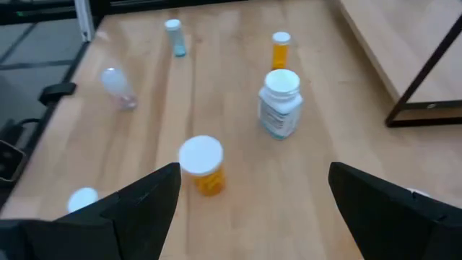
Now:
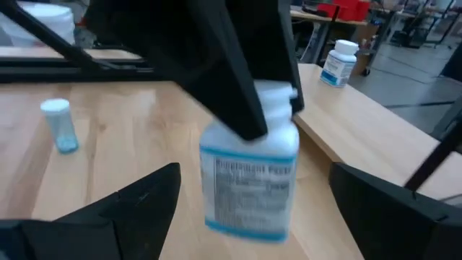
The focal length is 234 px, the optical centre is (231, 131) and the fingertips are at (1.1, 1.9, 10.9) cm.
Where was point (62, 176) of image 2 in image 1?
[178, 70]
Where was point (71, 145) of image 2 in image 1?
[181, 52]
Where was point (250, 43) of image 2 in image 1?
out of view
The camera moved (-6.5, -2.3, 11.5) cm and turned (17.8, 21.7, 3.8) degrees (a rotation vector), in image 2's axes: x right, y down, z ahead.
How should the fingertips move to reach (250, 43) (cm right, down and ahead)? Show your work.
Match in image 1: out of view, so can't triangulate
Estimated depth ≈ 13.0 cm
Right of the camera = (x − centre x) × depth / focal length = (250 − 231) × 13.0 / 234 = 1.1 cm
Down from the camera = (y − centre y) × depth / focal length = (43 − 131) × 13.0 / 234 = -4.9 cm
From the fingertips = (right, down, depth) − fingertips = (1.1, -4.9, 13.0) − (1.1, 1.9, 10.9) = (0.0, -6.8, 2.1) cm
Would closing now pinch that exact spot? no
